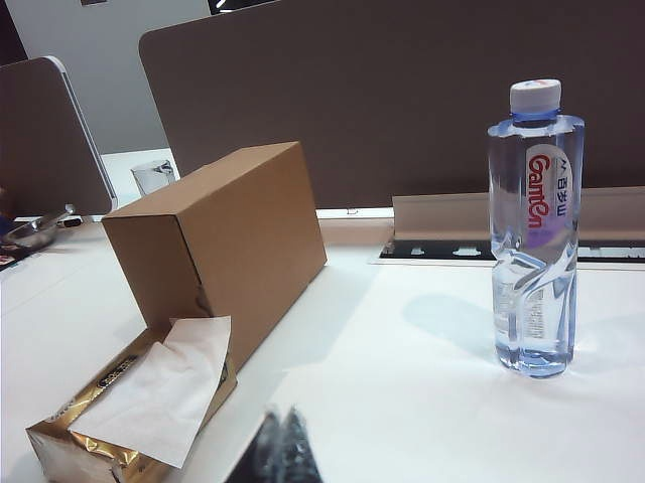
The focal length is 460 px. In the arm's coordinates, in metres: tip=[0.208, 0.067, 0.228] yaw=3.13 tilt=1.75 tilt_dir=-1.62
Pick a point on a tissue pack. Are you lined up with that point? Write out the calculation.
Tissue pack: pixel (142, 403)
Spot straight below the gripper: below the image
Error right in the image ≈ -0.162 m
Error up in the image ≈ 0.208 m
Image right, in the arm's axes = (cos(yaw), sin(yaw)) = (cos(3.13), sin(3.13)) = (-1.000, 0.012)
Image up, in the arm's axes = (-sin(yaw), cos(yaw)) = (-0.012, -1.000)
Move = error right * image right + error up * image up = -0.162 * (-1.000, 0.012) + 0.208 * (-0.012, -1.000) = (0.160, -0.210) m
Target = tip + move = (0.208, 0.067) + (0.160, -0.210) = (0.368, -0.143) m
Distance to move = sqrt(0.160^2 + (-0.210)^2) = 0.264 m
Lined up (within 0.02 m)? 0.264 >= 0.02, so no
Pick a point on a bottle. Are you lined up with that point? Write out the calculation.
Bottle: pixel (534, 231)
Spot straight below the gripper: below the image
Error right in the image ≈ 0.144 m
Error up in the image ≈ 0.235 m
Image right, in the arm's axes = (cos(yaw), sin(yaw)) = (cos(3.13), sin(3.13)) = (-1.000, 0.012)
Image up, in the arm's axes = (-sin(yaw), cos(yaw)) = (-0.012, -1.000)
Move = error right * image right + error up * image up = 0.144 * (-1.000, 0.012) + 0.235 * (-0.012, -1.000) = (-0.147, -0.233) m
Target = tip + move = (0.208, 0.067) + (-0.147, -0.233) = (0.061, -0.166) m
Distance to move = sqrt((-0.147)^2 + (-0.233)^2) = 0.275 m
Lined up (within 0.02 m)? 0.275 >= 0.02, so no
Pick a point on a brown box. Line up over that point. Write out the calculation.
Brown box: pixel (223, 231)
Spot straight below the gripper: below the image
Error right in the image ≈ -0.106 m
Error up in the image ≈ 0.326 m
Image right, in the arm's axes = (cos(yaw), sin(yaw)) = (cos(3.13), sin(3.13)) = (-1.000, 0.012)
Image up, in the arm's axes = (-sin(yaw), cos(yaw)) = (-0.012, -1.000)
Move = error right * image right + error up * image up = -0.106 * (-1.000, 0.012) + 0.326 * (-0.012, -1.000) = (0.102, -0.327) m
Target = tip + move = (0.208, 0.067) + (0.102, -0.327) = (0.310, -0.260) m
Distance to move = sqrt(0.102^2 + (-0.327)^2) = 0.343 m
Lined up to begin with (within 0.02 m)? 0.343 >= 0.02, so no
